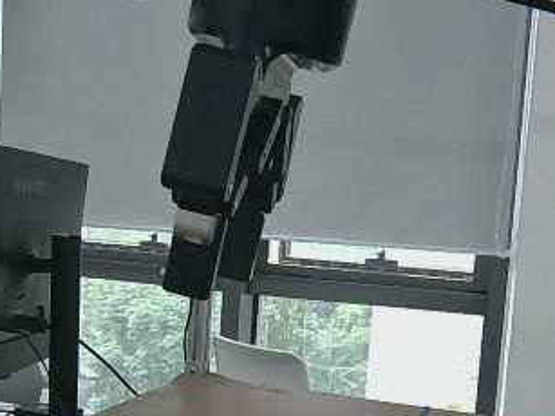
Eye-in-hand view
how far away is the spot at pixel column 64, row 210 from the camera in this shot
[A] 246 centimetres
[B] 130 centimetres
B
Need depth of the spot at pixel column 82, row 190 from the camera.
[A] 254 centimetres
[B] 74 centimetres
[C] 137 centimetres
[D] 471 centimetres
C
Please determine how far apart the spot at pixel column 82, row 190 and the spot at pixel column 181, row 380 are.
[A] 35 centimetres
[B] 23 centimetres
A
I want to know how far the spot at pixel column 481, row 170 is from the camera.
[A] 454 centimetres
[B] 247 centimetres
B
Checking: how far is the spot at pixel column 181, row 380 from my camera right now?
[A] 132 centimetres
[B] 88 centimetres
A
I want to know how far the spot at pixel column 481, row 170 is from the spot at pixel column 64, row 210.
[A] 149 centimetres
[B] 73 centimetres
A
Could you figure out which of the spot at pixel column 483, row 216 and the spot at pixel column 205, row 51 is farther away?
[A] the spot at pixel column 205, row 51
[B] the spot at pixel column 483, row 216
B
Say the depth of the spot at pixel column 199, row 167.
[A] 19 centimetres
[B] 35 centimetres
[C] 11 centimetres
B
